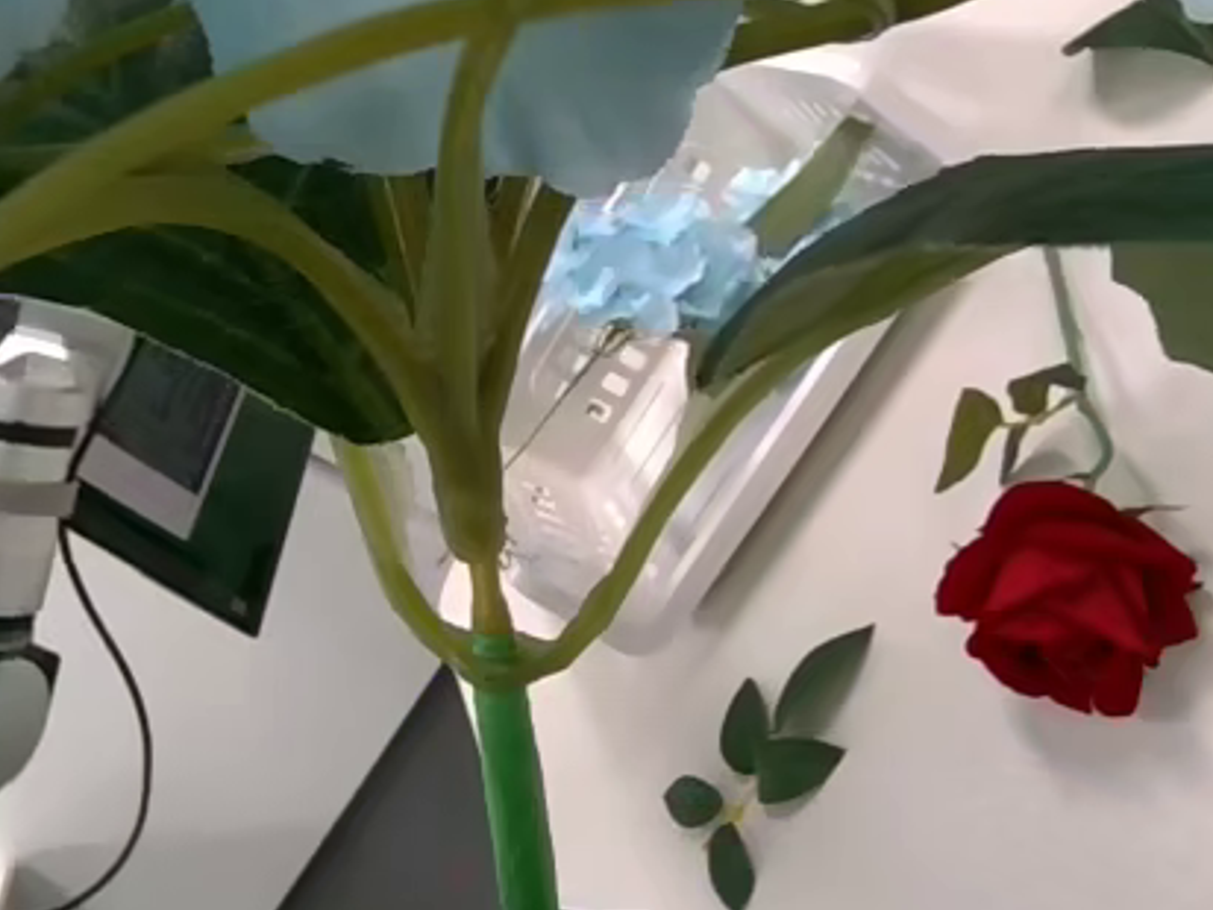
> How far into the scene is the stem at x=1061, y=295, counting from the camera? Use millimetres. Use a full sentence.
The stem at x=1061, y=295 sits 588 mm from the camera.
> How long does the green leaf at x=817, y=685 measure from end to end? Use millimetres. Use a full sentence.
In real life, the green leaf at x=817, y=685 is about 62 mm long.
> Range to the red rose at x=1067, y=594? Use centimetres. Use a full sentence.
The estimated depth of the red rose at x=1067, y=594 from the camera is 42.6 cm.
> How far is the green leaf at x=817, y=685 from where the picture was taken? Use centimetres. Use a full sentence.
The z-distance from the camera to the green leaf at x=817, y=685 is 60.4 cm.
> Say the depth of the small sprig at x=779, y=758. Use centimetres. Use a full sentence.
From where the picture was taken, the small sprig at x=779, y=758 is about 59.8 cm away.
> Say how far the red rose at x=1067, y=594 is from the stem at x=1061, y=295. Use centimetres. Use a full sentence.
distance from the red rose at x=1067, y=594 to the stem at x=1061, y=295 is roughly 21.7 cm
